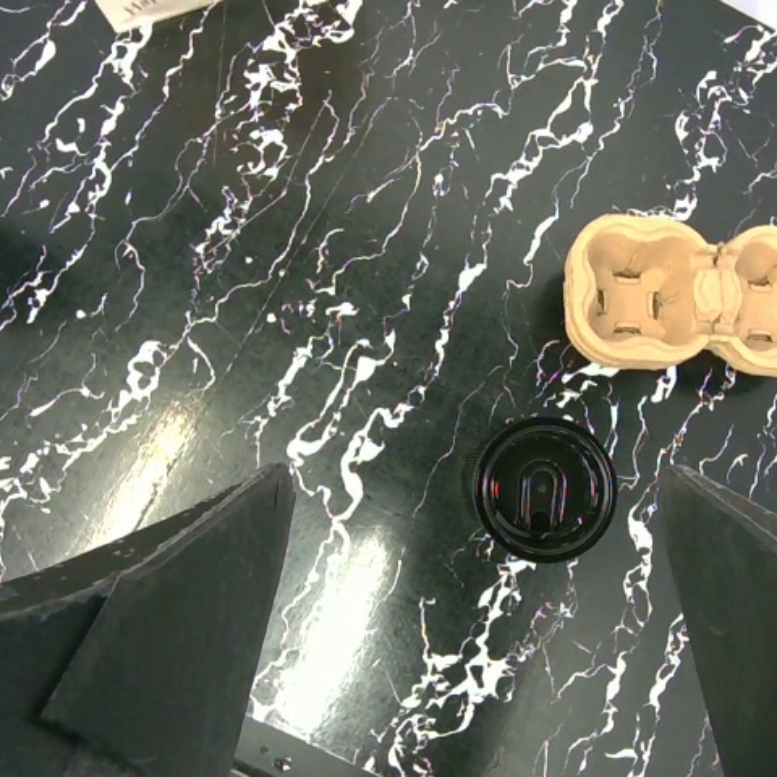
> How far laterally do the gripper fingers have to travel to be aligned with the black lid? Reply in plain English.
0.041 m to the right to line up with the black lid.
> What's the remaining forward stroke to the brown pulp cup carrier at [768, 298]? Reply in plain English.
Approximately 0.298 m.
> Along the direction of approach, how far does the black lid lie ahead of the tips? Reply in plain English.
0.136 m more.
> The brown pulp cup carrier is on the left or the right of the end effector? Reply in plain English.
Hmm, right.
